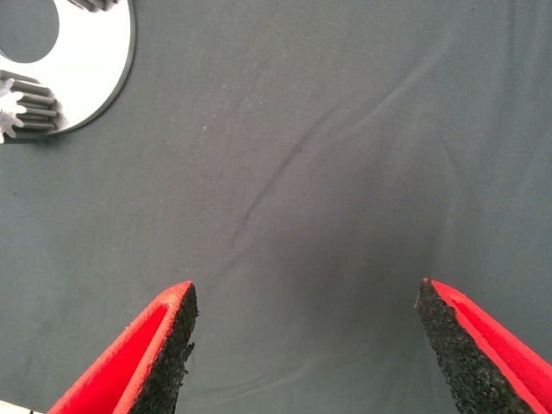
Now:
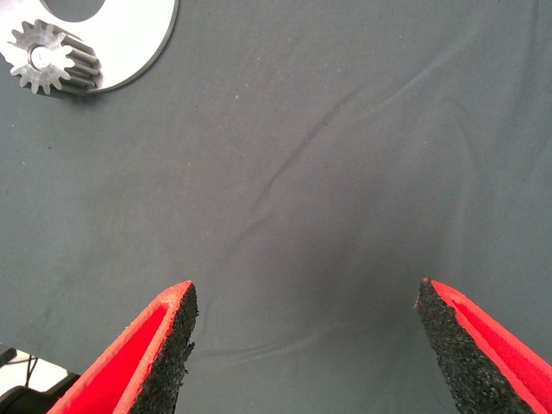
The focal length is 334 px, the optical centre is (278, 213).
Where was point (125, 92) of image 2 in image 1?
[88, 131]
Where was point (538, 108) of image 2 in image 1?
[522, 117]
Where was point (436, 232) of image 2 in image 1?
[425, 253]
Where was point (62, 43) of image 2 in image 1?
[12, 89]
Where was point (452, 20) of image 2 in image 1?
[425, 32]
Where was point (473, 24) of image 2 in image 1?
[447, 35]
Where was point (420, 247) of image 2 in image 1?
[409, 270]
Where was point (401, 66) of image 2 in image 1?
[375, 84]
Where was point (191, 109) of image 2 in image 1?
[159, 143]
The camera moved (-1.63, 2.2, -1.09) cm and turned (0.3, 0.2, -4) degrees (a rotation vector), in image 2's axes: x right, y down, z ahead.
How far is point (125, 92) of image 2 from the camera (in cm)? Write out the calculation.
Match in image 1: (88, 131)
Lens distortion: small
With the camera's turn undone = (88, 131) rotated by (-0.3, -0.2, 4) degrees = (93, 120)
Parallax in x = 93 - 125 = -32 px
Pixels from centre = 93 - 278 = -185 px
Depth = (focal length · move right - pixels from centre · move ahead) / parallax = (334 · (-1.63) - (-185) · (-1.09)) / (-32) = (-544.42 - 201.65) / (-32) = -746.07 / (-32) = 23.3 cm
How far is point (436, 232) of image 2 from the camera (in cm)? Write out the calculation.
Match in image 1: (425, 253)
Lens distortion: small
With the camera's turn undone = (425, 253) rotated by (-0.3, -0.2, 4) degrees = (421, 265)
Parallax in y = 265 - 232 = 33 px
Pixels from centre = 265 - 213 = 52 px
Depth = (focal length · move down - pixels from centre · move ahead) / parallax = (334 · 2.2 - 52 · (-1.09)) / 33 = (734.8 - (-56.68)) / 33 = 791.48 / 33 = 24.0 cm
